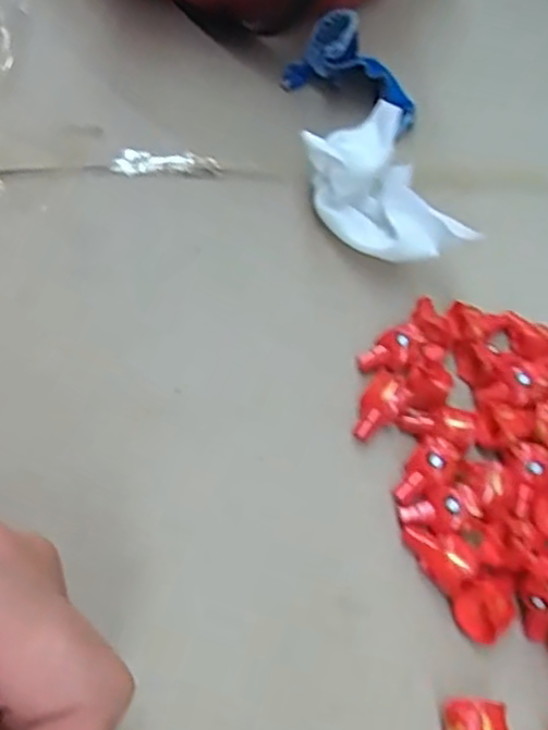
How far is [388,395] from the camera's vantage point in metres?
0.251

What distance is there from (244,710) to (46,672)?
2.96 inches

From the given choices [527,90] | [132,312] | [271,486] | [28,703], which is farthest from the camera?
[527,90]

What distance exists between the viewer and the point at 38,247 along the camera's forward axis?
296mm

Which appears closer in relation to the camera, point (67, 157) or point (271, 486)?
point (271, 486)

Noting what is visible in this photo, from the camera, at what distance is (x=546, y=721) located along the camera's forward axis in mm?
214

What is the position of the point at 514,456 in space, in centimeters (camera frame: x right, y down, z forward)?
(8.2, 3.1, 24.6)

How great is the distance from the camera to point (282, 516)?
24.1 centimetres

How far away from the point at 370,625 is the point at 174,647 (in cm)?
6.1

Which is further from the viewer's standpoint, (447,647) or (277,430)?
(277,430)

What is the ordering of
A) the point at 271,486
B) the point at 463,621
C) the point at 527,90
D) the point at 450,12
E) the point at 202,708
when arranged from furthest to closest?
the point at 527,90
the point at 450,12
the point at 271,486
the point at 463,621
the point at 202,708

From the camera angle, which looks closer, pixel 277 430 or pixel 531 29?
pixel 277 430

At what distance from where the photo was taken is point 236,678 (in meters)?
0.209

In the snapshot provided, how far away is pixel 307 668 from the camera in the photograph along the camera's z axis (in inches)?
8.45

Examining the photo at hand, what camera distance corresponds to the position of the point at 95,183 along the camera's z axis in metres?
0.315

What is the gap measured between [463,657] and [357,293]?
5.52 inches

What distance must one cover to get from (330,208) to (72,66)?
0.528ft

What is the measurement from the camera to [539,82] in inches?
26.53

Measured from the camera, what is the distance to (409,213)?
0.282m

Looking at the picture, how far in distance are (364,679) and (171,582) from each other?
0.212 ft

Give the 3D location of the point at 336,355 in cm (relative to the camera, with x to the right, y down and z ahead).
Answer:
(2.4, -0.4, 27.4)

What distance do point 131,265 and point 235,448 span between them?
96mm

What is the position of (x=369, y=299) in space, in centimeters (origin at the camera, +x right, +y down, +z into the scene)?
(3.9, -2.7, 28.9)
